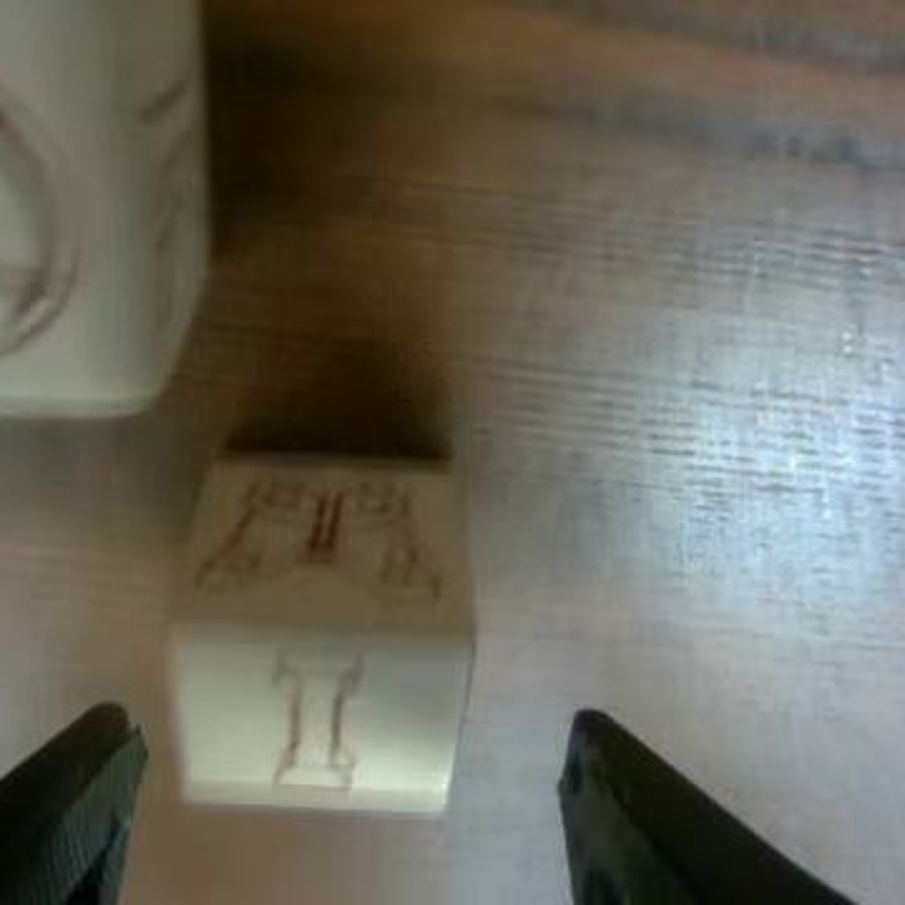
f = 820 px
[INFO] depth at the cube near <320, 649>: 81 mm.
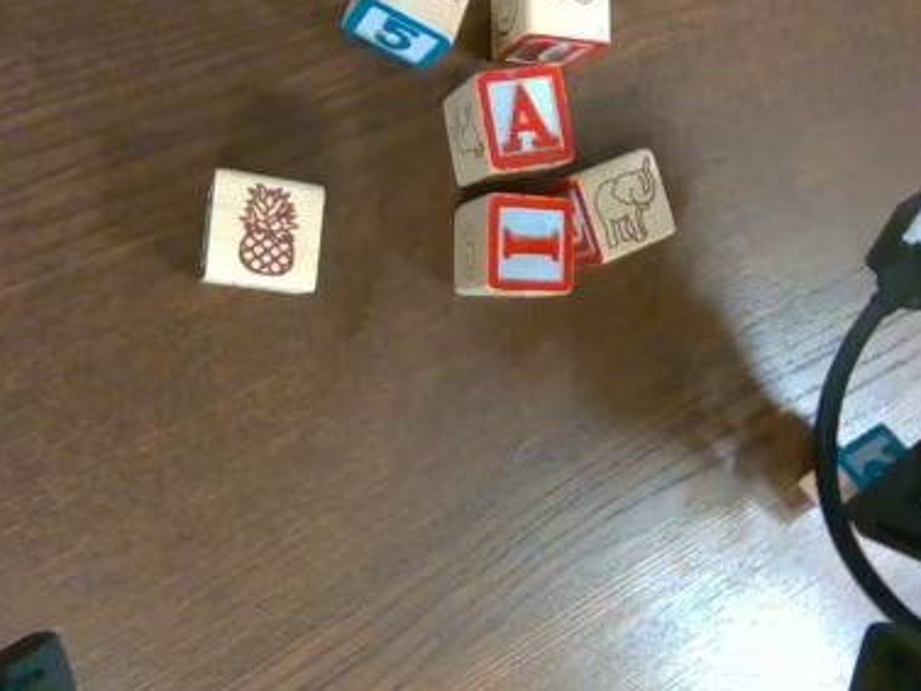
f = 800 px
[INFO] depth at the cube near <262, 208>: 221 mm.
